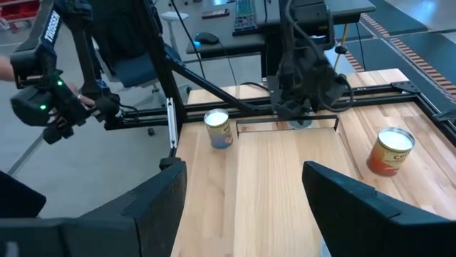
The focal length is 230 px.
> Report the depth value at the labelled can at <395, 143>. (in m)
0.489 metres
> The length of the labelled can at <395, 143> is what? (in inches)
4.5 inches
